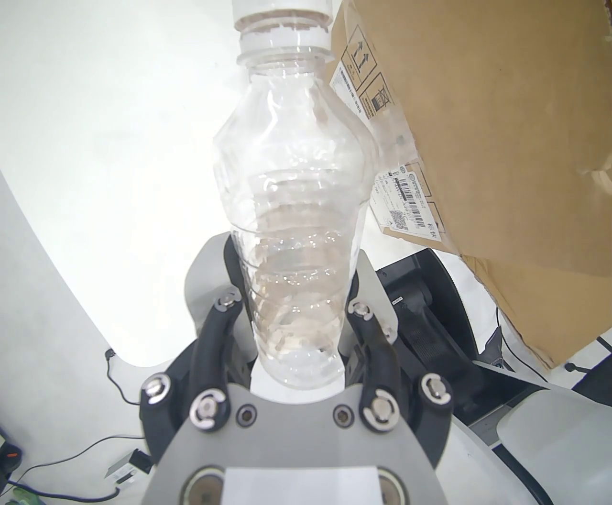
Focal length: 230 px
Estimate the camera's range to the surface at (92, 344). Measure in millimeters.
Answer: That's 1004 mm.
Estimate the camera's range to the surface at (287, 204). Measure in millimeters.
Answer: That's 80 mm.
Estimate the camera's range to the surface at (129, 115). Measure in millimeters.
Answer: That's 291 mm.
